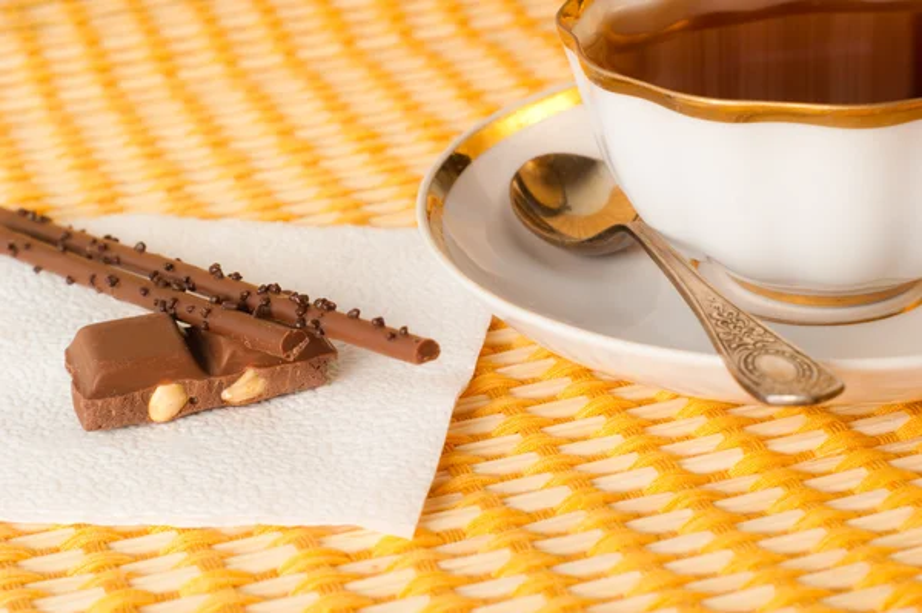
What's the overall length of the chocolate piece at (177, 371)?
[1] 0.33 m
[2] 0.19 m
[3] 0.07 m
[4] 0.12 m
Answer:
3
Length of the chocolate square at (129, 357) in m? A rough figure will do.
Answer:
0.03 m.
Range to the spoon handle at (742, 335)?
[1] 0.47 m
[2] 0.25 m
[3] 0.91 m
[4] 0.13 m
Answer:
1
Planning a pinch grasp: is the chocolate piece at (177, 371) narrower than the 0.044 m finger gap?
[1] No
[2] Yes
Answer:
2
